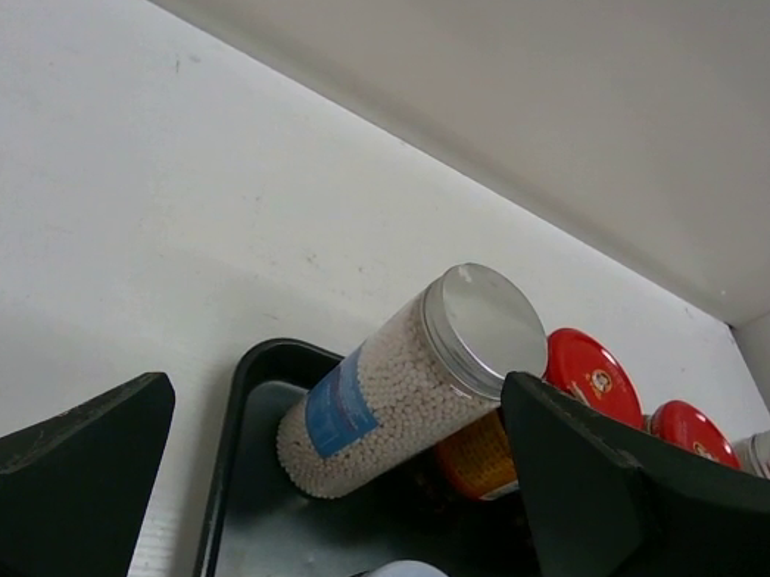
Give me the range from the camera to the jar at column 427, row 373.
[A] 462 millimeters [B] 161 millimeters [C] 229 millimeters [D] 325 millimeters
[C] 229 millimeters
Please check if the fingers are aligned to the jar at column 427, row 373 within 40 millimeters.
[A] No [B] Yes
[A] No
